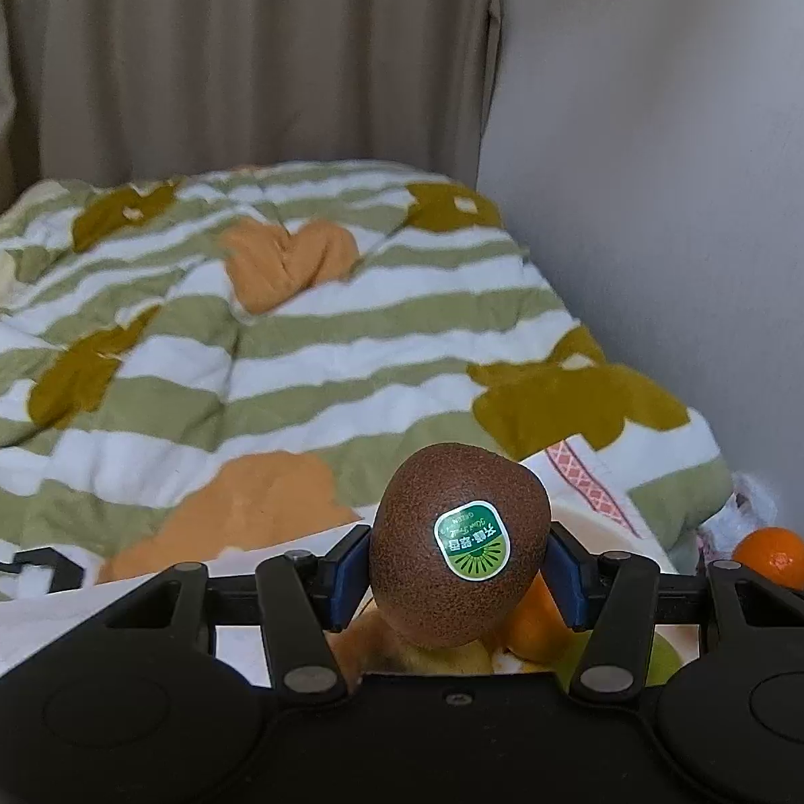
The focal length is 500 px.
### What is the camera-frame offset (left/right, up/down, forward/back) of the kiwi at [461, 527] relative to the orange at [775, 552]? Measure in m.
left 0.126, up 0.025 and back 0.041

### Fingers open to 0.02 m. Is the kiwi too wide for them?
yes

